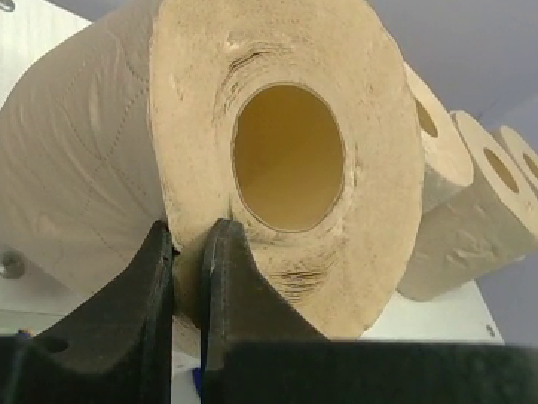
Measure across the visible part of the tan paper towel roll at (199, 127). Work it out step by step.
Physical size ≈ 13.2 cm
Edges: (8, 100), (422, 159)
Size in pixels = √((422 - 8)² + (159 - 100)²) = 418 px
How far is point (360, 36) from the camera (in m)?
0.173
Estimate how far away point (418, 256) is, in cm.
42.8
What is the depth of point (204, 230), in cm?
13.5
